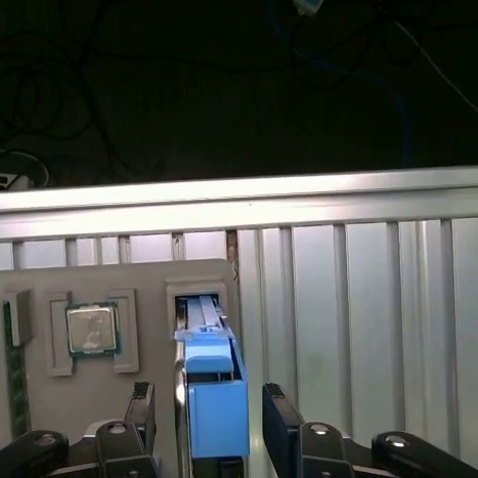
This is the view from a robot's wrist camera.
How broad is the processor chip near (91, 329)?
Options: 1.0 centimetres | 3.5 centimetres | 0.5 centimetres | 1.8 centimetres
3.5 centimetres
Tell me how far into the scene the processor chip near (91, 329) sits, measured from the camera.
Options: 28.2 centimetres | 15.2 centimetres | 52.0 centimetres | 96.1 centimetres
28.2 centimetres
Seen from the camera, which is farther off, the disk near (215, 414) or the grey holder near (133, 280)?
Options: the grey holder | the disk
the grey holder
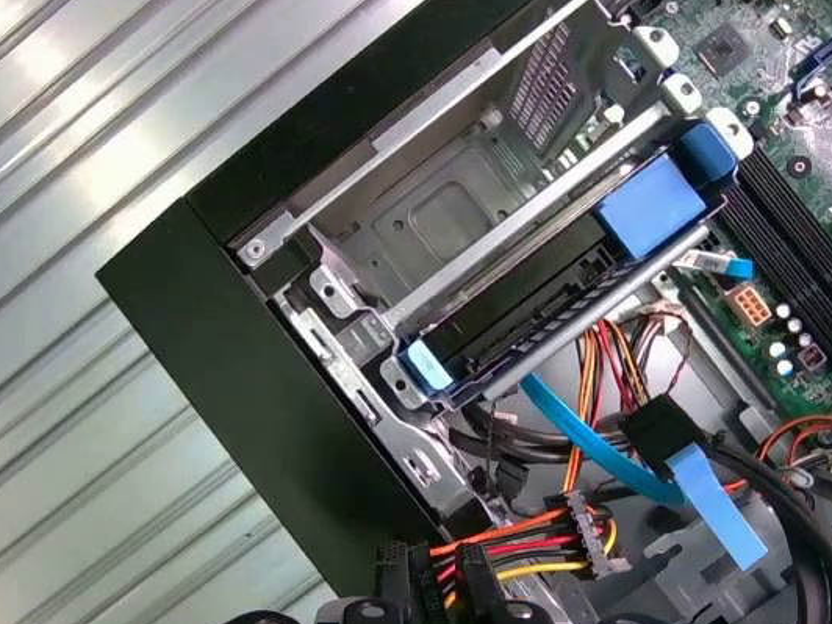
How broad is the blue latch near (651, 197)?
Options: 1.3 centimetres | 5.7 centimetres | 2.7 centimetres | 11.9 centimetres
2.7 centimetres
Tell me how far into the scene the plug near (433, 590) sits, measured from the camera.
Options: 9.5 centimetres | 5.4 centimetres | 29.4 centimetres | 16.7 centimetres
16.7 centimetres
